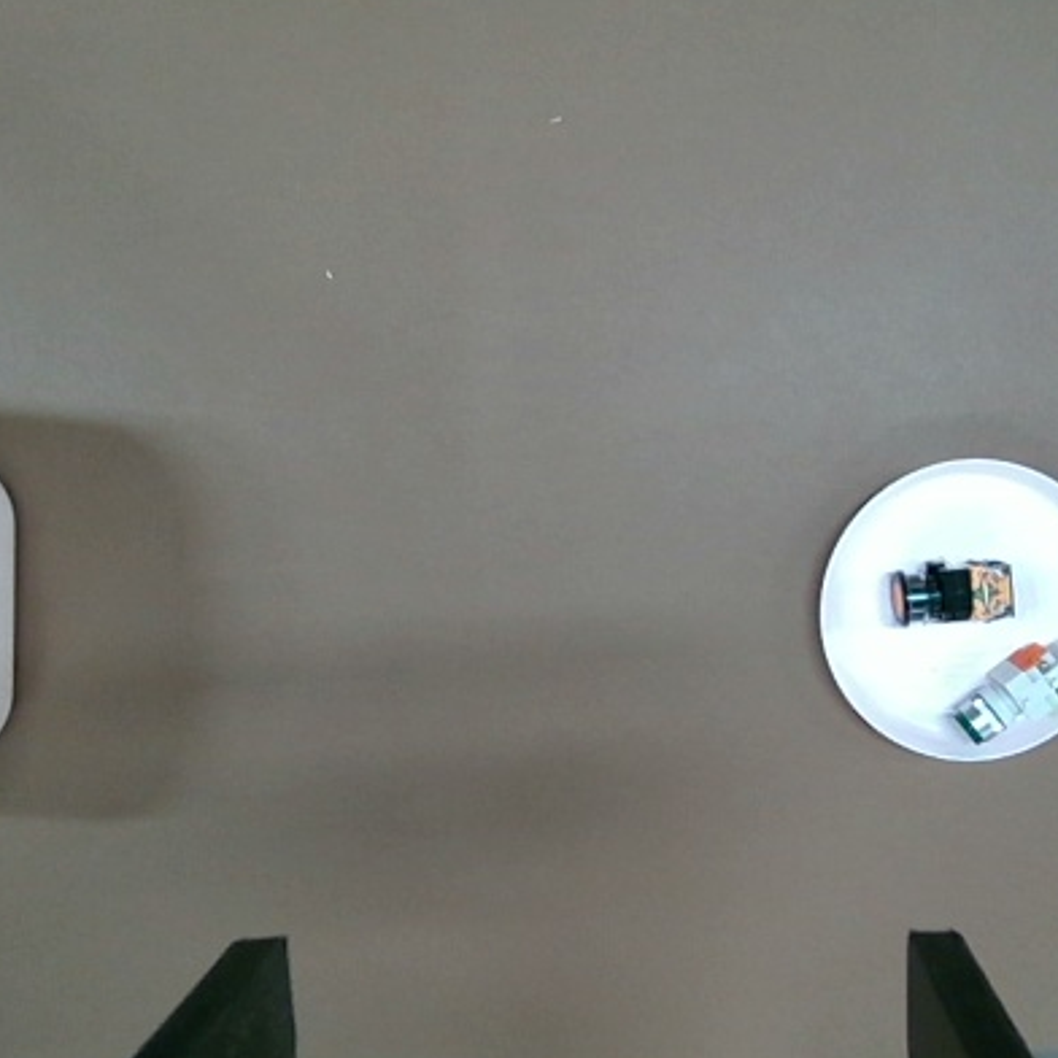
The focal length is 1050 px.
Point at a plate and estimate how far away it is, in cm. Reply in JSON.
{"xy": [975, 508], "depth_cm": 63.9}
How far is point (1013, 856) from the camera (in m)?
0.665
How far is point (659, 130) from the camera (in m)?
0.626
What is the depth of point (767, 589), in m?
0.652
